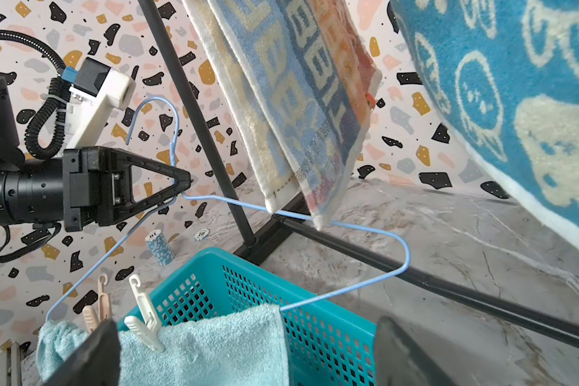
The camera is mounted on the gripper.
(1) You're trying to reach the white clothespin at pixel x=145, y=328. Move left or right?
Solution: left
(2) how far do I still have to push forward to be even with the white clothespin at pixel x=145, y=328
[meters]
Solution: 0.150
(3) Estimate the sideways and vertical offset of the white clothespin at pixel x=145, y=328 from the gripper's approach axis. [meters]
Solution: 0.102 to the left, 0.201 down
